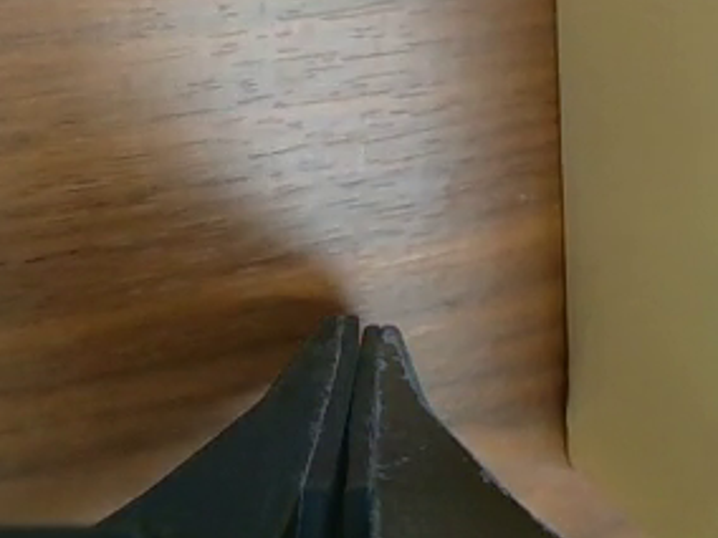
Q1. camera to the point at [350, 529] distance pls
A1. 8.0 cm

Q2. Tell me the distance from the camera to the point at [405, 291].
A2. 15.8 cm

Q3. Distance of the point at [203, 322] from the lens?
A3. 14.7 cm

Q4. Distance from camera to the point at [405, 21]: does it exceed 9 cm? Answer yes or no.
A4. Yes

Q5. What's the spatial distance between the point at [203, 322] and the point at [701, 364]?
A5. 7.1 cm

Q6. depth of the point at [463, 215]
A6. 15.7 cm

